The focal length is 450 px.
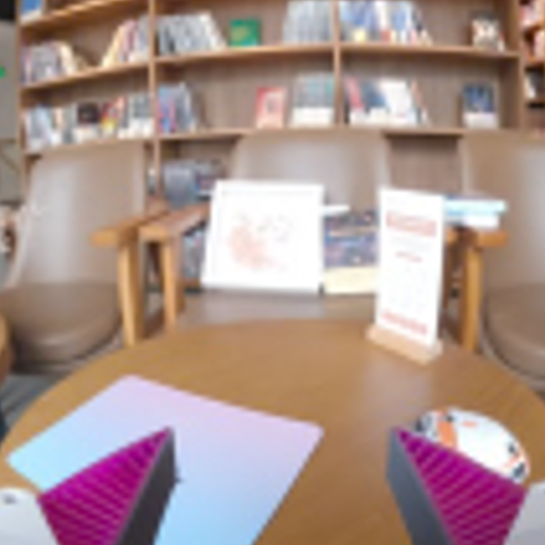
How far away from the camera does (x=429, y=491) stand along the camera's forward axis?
0.352ft

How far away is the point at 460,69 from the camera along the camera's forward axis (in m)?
1.948

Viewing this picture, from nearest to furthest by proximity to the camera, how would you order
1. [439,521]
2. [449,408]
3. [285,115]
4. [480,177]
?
[439,521] → [449,408] → [480,177] → [285,115]

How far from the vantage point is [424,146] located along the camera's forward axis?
2.110 metres

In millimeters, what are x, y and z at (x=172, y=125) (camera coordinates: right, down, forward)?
(-487, -706, 2060)

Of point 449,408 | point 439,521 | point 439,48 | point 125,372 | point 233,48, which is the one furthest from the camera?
point 233,48

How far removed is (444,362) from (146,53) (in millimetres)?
1987

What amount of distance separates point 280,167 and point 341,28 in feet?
3.331

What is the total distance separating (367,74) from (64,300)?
68.27 inches

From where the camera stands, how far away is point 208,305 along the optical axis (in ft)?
3.364

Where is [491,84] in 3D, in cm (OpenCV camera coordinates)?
(104.4, -89.9, 184.1)

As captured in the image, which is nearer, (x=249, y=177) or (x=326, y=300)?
(x=326, y=300)

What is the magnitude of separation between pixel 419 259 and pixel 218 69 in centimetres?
196.0

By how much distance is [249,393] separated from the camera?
0.508 m

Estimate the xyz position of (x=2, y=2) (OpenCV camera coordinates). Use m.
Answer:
(-3.588, -3.522, 4.271)

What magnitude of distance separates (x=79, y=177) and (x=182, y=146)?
1.098 meters

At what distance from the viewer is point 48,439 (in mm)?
408

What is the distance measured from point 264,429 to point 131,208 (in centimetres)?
96.2

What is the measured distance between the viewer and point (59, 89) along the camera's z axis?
87.89 inches

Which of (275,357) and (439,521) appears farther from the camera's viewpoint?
(275,357)

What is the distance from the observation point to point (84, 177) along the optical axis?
49.98 inches

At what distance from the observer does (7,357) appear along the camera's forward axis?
62.0 centimetres

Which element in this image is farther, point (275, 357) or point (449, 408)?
point (275, 357)
